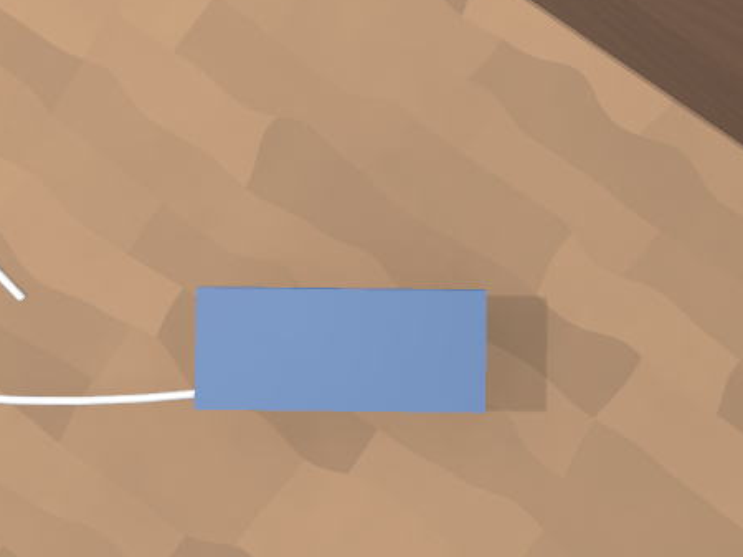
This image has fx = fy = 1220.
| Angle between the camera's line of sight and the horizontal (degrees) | 84 |
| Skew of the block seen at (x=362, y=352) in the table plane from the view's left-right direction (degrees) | 1 |
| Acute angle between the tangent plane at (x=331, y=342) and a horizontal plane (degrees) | 0 |
